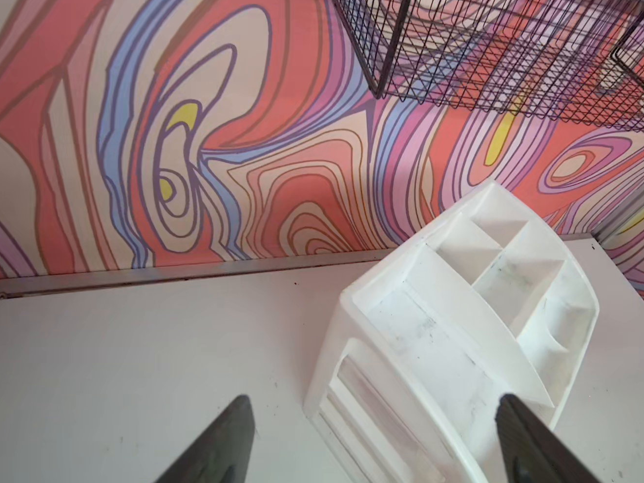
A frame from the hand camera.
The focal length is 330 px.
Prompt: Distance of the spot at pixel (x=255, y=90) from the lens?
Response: Around 14.7 in.

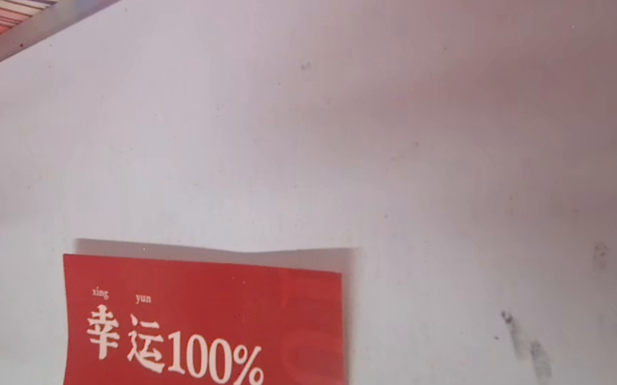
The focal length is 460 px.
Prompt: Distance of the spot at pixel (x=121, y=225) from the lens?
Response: Around 8.4 in.

